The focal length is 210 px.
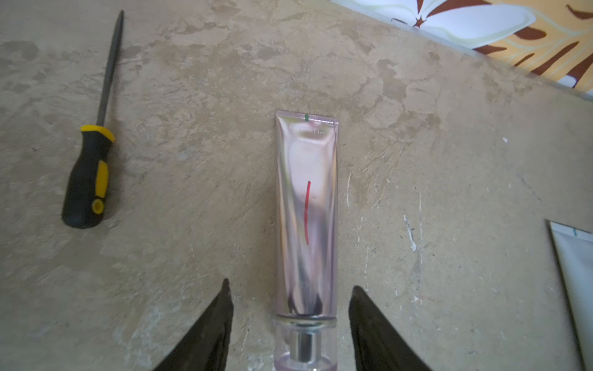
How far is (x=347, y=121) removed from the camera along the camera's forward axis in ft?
0.611

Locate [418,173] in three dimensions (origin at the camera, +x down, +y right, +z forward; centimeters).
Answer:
(-0.7, 10.8, 18.1)

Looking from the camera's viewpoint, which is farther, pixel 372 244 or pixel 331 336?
pixel 372 244

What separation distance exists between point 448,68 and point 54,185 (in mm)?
361

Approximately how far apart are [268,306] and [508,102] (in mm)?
312

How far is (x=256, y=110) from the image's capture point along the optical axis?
175 mm

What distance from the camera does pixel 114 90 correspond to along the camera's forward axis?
161mm

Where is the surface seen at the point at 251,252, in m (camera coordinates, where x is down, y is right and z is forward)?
(0.045, -0.029, 0.141)

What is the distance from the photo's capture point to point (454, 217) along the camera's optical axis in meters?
0.174

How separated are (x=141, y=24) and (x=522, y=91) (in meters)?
0.403

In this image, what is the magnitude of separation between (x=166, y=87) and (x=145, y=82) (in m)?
0.017

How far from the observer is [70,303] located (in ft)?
0.390

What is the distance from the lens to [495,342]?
0.486 ft

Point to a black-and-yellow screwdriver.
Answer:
(87, 176)

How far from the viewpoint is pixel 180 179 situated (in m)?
0.149

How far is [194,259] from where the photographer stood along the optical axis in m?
0.135

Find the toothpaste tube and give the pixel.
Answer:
[305,205]

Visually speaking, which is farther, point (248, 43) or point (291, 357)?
point (248, 43)
